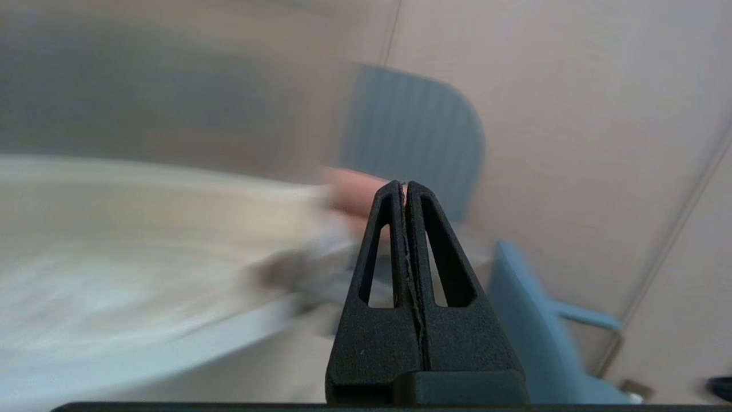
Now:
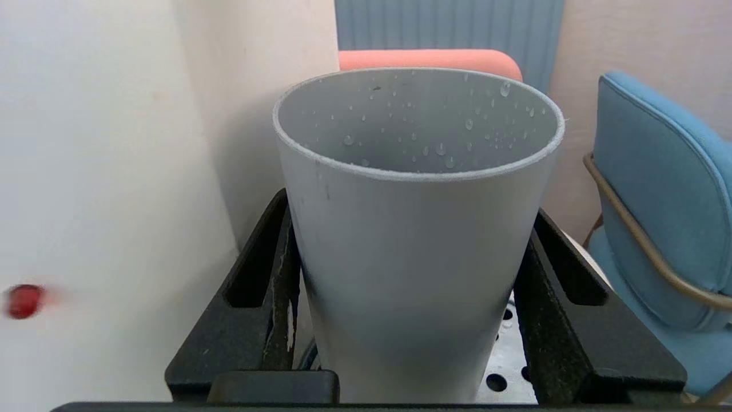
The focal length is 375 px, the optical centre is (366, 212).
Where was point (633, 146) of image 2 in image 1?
[507, 308]
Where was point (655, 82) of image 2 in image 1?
[529, 248]
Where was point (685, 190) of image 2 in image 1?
[537, 360]
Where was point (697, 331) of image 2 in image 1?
out of view
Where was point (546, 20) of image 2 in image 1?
[457, 181]
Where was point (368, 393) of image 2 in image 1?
out of view
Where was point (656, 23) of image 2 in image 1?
[533, 206]
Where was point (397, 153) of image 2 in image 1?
out of view
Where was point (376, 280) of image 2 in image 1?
out of view
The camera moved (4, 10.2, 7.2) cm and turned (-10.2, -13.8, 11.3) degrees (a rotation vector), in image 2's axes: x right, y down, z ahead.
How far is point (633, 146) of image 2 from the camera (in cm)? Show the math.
In image 1: (507, 308)
Lens distortion: small
Without the rotation = (507, 308) rotated by (10.2, 13.8, -11.3) degrees = (629, 206)
Shift in y = 206 - 146 = 60 px
Pixels from centre = 206 - 212 = -6 px
Depth = (focal length * move down - pixels from centre * move ahead) / shift = (375 * 10.2 - (-6) * 7.2) / 60 = (3825 - (-43.2)) / 60 = 3868.2 / 60 = 64.5 cm
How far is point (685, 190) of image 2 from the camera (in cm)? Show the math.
In image 1: (537, 360)
Lens distortion: small
Without the rotation = (537, 360) rotated by (10.2, 13.8, -11.3) degrees = (673, 256)
Shift in y = 256 - 190 = 66 px
Pixels from centre = 256 - 212 = 44 px
Depth = (focal length * move down - pixels from centre * move ahead) / shift = (375 * 10.2 - 44 * 7.2) / 66 = (3825 - 316.8) / 66 = 3508.2 / 66 = 53.2 cm
